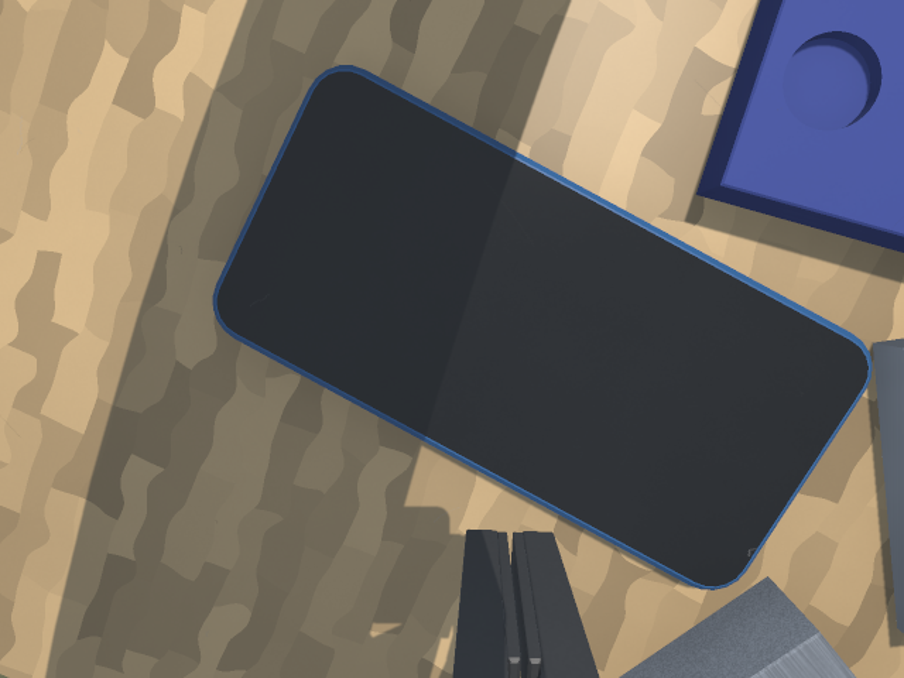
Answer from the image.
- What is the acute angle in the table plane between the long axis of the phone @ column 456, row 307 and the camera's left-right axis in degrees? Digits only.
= 28
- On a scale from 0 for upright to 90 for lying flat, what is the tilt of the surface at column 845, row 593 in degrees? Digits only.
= 90
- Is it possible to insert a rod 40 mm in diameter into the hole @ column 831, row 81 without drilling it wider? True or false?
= False.
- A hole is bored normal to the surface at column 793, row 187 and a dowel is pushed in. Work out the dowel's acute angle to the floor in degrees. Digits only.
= 90
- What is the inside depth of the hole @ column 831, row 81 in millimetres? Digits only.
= 4
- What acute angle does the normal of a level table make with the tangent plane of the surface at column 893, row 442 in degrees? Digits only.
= 0
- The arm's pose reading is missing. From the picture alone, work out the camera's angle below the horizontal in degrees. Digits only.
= 83
